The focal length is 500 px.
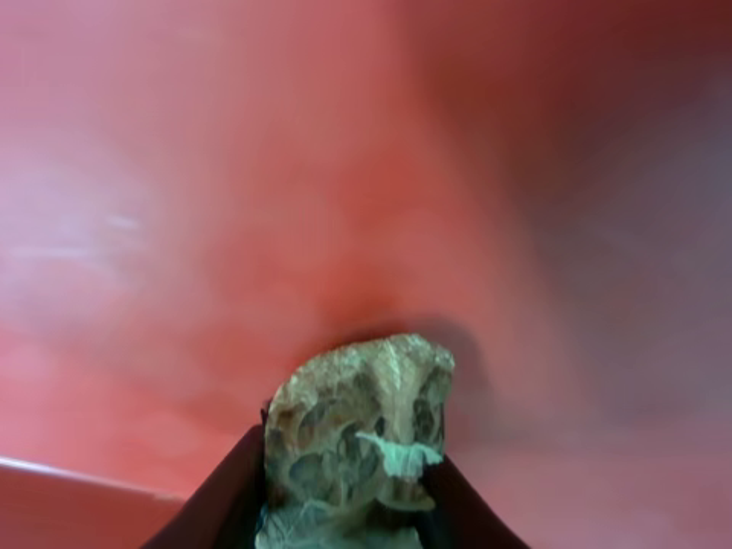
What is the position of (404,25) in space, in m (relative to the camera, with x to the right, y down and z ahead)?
(0.005, -0.031, 0.062)

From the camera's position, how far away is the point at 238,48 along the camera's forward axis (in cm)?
6.3

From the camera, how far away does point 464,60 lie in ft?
0.21

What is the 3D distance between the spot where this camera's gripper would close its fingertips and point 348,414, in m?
0.03

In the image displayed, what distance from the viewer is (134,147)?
0.230 ft

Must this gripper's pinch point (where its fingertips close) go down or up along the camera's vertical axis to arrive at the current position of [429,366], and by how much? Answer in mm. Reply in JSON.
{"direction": "up", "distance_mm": 20}

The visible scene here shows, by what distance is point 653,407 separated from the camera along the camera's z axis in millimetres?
95

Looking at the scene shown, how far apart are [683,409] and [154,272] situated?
0.10 meters

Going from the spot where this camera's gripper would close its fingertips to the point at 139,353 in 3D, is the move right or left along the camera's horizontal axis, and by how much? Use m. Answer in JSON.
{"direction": "left", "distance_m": 0.036}

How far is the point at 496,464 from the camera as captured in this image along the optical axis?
0.10 meters

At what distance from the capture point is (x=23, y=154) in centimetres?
7.0

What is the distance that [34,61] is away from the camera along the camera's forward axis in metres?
0.06

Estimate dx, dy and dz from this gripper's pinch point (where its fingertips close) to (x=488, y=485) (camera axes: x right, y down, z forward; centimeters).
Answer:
(3.2, 1.1, 1.1)

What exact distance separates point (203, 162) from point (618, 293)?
6.8 centimetres

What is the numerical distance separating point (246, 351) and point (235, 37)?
0.05 meters

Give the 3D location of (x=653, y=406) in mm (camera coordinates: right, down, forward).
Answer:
(54, 25, 94)

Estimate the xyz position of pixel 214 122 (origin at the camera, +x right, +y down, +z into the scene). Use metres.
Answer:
(-0.021, -0.021, 0.068)

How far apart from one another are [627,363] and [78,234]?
0.314 ft

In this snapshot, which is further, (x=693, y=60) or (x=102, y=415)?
(x=102, y=415)

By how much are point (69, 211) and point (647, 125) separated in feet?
0.28

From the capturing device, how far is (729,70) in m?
0.07

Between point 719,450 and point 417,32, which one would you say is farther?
point 719,450

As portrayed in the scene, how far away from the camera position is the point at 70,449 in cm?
10.2

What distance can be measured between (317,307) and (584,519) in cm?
8.0

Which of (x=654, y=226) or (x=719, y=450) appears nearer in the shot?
(x=654, y=226)
